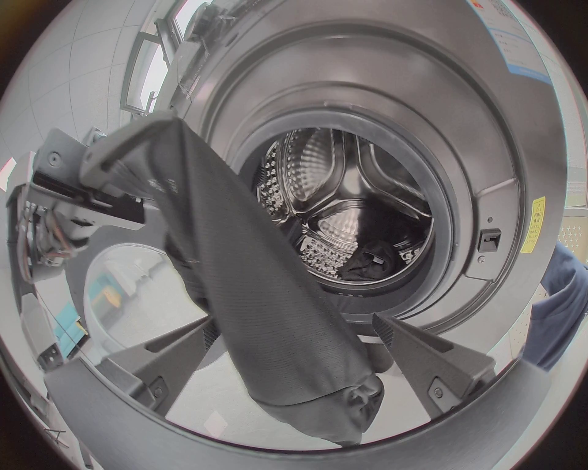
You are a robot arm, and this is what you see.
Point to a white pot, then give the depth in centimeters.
I can't see the white pot here.
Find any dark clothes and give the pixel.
(367, 259)
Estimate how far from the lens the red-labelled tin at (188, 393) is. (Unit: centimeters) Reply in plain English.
I can't see the red-labelled tin here.
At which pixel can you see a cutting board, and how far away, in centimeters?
There isn't a cutting board in this view.
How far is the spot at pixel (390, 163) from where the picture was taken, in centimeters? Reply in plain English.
Along the camera's viewing axis, the spot at pixel (390, 163) is 33.5 cm out.
